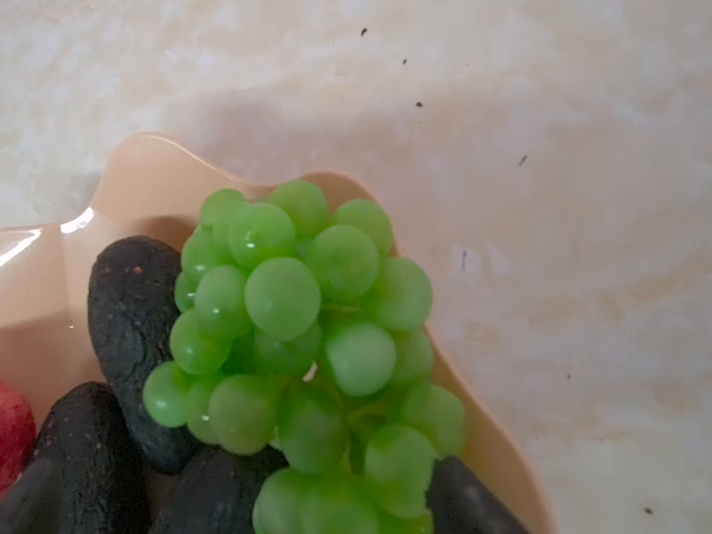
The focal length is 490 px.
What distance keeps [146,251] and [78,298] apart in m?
0.073

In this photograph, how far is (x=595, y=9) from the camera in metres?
0.241

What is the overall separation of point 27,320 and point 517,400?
8.28 inches

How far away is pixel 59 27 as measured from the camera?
31.9cm

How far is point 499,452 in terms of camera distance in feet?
0.482

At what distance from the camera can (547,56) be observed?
0.783ft

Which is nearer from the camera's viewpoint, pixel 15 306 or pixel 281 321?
pixel 281 321

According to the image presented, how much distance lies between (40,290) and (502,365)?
200 mm

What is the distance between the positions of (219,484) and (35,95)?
298 mm

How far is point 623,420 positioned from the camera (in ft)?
0.654

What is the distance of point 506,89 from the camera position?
23.8 cm

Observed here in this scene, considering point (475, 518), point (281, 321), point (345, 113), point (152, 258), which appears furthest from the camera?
point (345, 113)

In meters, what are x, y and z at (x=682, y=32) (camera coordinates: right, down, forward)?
(0.131, -0.093, 0.231)

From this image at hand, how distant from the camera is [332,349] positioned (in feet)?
0.421

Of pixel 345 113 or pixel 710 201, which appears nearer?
pixel 710 201

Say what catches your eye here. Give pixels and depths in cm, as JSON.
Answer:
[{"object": "green grapes", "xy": [301, 329], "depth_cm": 12.1}, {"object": "peach-pink fruit bowl", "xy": [32, 292], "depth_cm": 20.2}]

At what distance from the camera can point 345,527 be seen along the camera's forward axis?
0.124 metres

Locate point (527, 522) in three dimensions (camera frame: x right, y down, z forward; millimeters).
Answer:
(38, 57, 138)
